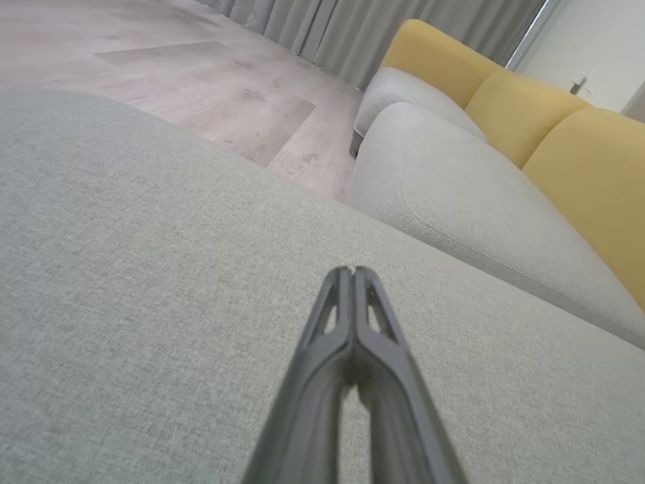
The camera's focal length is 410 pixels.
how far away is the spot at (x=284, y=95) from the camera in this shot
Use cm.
about 218.4 cm
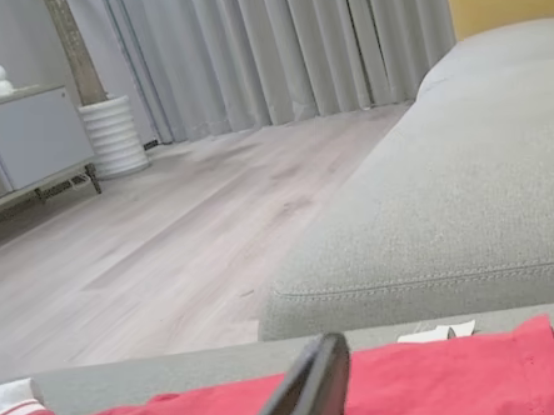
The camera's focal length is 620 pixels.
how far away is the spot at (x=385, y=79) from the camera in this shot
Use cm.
about 364.2 cm
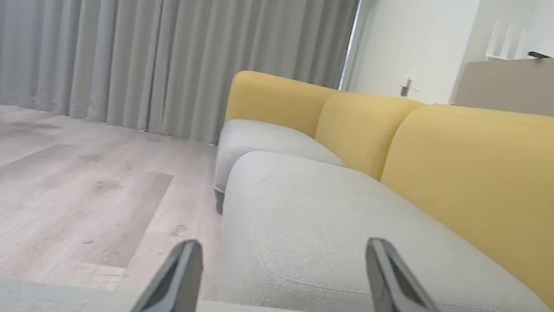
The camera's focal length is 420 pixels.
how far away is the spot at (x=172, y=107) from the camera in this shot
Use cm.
about 363.3 cm
